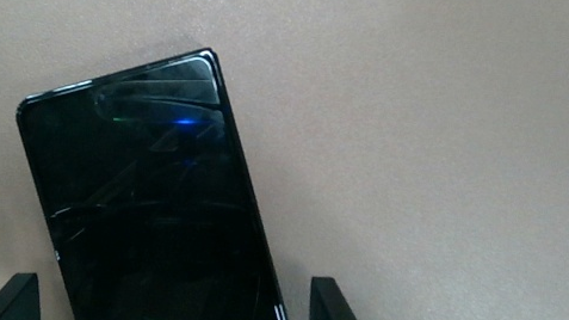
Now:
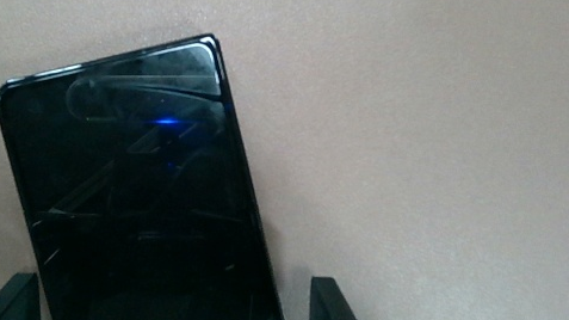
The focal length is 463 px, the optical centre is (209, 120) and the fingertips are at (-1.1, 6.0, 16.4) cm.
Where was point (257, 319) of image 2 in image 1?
[262, 309]
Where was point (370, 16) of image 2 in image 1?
[358, 25]
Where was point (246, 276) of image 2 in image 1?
[251, 268]
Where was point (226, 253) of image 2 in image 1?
[228, 249]
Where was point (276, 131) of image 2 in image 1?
[273, 135]
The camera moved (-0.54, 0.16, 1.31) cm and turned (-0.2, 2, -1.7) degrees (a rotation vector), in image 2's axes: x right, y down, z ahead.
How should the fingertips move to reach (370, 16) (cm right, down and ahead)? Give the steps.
Same point in image 1: (358, 25)
Lens distortion: small
With the camera's turn undone = (358, 25) rotated by (0.2, -2, 1.7) degrees = (343, 29)
Disparity in x = 343 - 370 = -27 px
Pixels from centre = 343 - 209 = 134 px
Depth = (focal length * move right - pixels from centre * move ahead) / disparity = (463 * (-0.54) - 134 * 1.31) / (-27) = (-250.02 - 175.54) / (-27) = -425.56 / (-27) = 15.8 cm
Right of the camera = (x - centre x) * depth / focal length = (370 - 209) * 15.8 / 463 = 5.5 cm
Down from the camera = (y - centre y) * depth / focal length = (16 - 120) * 15.8 / 463 = -3.5 cm
From the fingertips = (right, down, depth) - fingertips = (5.5, -3.5, 15.8) - (-1.1, 6.0, 16.4) = (6.6, -9.5, -0.6) cm
If I closed now, would that point be between the fingertips? no
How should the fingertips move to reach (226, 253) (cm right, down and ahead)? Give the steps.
Same point in image 1: (228, 249)
Lens distortion: small
With the camera's turn undone = (228, 249) rotated by (0.2, -2, 1.7) degrees = (208, 247)
Disparity in x = 208 - 226 = -18 px
Pixels from centre = 208 - 209 = -1 px
Depth = (focal length * move right - pixels from centre * move ahead) / disparity = (463 * (-0.54) - (-1) * 1.31) / (-18) = (-250.02 - (-1.31)) / (-18) = -248.71 / (-18) = 13.8 cm
Right of the camera = (x - centre x) * depth / focal length = (226 - 209) * 13.8 / 463 = 0.5 cm
Down from the camera = (y - centre y) * depth / focal length = (253 - 120) * 13.8 / 463 = 4.0 cm
From the fingertips = (right, down, depth) - fingertips = (0.5, 4.0, 13.8) - (-1.1, 6.0, 16.4) = (1.6, -2.0, -2.6) cm
If I closed now, would that point be between the fingertips? no
